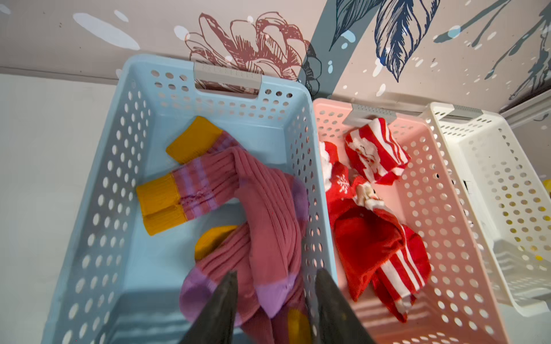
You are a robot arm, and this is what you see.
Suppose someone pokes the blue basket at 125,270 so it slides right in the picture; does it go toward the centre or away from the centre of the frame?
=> toward the centre
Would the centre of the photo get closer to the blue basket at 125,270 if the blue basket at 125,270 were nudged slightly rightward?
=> yes
